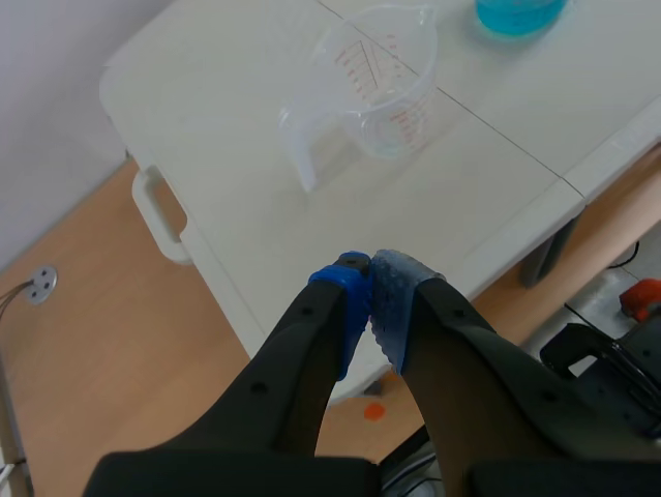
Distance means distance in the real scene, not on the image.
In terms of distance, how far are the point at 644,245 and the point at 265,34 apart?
1.11 metres

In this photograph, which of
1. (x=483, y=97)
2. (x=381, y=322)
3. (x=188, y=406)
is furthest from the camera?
(x=188, y=406)

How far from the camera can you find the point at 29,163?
0.71 meters

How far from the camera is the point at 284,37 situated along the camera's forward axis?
1.491 feet

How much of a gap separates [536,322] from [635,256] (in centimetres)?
81.8

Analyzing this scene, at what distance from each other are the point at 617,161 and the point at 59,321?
83.1 cm

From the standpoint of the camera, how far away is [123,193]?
0.78 metres

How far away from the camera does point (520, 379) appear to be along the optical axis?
6.8 cm

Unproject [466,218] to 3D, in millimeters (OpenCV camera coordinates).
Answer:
(104, -23, 310)

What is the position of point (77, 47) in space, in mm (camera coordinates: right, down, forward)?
(-398, -316, 642)

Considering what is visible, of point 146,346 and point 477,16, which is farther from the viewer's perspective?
point 146,346

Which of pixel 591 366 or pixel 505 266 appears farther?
pixel 591 366

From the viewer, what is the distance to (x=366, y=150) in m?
0.36

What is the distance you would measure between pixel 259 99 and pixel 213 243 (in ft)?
0.54

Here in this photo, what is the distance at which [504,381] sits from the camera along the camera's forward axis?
0.07m

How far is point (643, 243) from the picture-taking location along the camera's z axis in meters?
1.06

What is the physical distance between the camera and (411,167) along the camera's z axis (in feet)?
1.12
